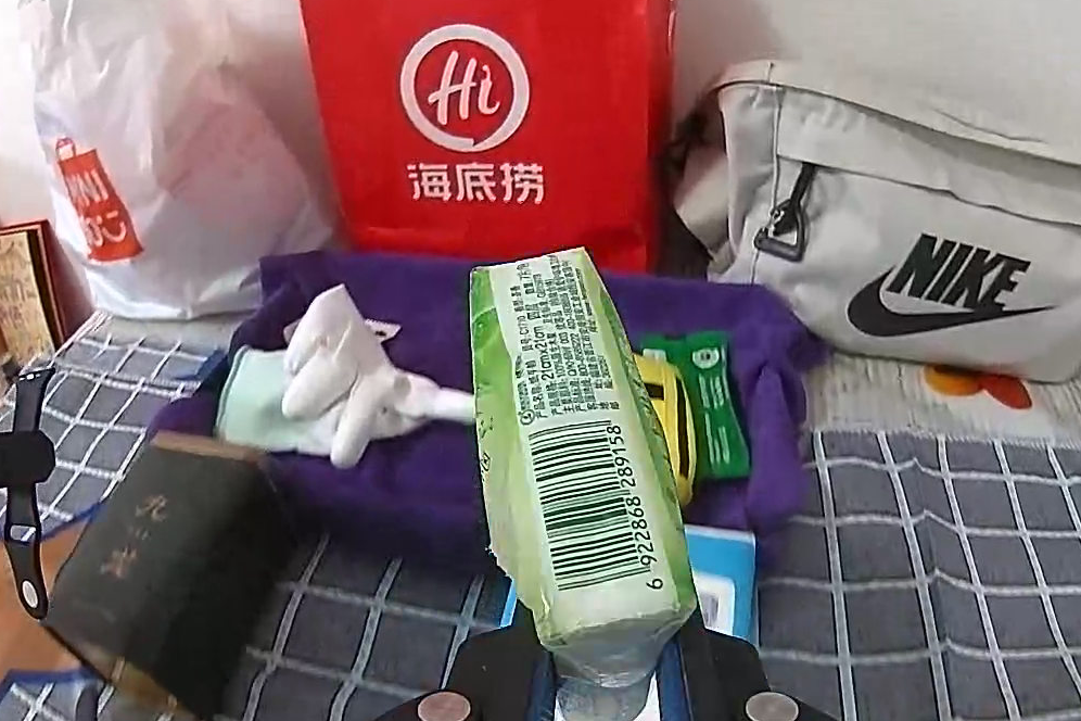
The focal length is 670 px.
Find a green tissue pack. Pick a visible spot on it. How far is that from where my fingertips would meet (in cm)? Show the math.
Where the fingertips would meet: pixel (613, 594), depth ≈ 12.9 cm
Green tissue pack: pixel (584, 521), depth ≈ 9.6 cm
Forward = object depth - fingertip depth = 9.6 - 12.9 = -3.3 cm
Right of the fingertips ≈ -0.5 cm
Down from the fingertips ≈ -2.0 cm
Straight-line distance = √(forward² + right² + down²) = √((-3.3)² + (-0.5)² + (-2.0)²) = 3.9 cm
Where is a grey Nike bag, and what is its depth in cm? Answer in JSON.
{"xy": [910, 222], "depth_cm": 36.4}
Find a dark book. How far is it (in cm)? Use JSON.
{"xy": [162, 590], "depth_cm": 21.8}
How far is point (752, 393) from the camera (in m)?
0.37
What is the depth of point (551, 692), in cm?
8.7
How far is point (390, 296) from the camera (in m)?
0.45
